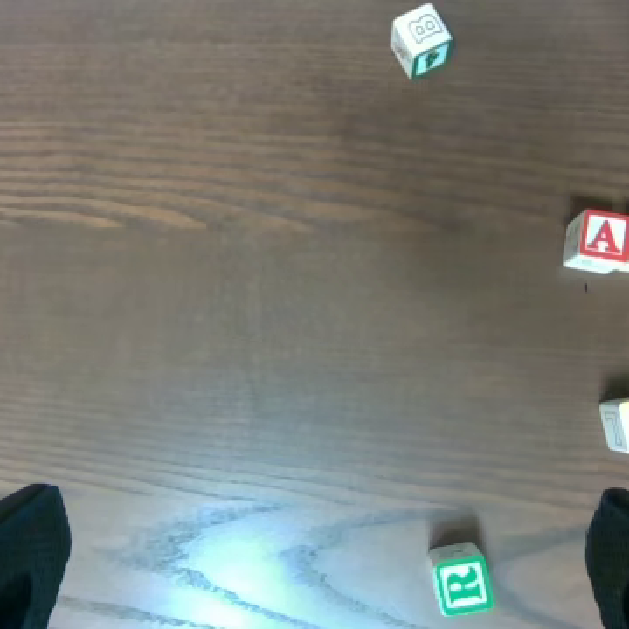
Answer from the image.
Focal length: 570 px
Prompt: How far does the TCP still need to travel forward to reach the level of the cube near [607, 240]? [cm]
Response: 25.8

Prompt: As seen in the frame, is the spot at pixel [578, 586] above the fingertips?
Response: no

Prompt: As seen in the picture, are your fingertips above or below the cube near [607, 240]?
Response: below

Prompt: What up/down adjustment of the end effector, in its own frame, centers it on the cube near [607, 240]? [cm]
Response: down: 3.9

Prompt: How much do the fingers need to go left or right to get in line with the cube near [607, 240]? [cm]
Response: right: 17.3

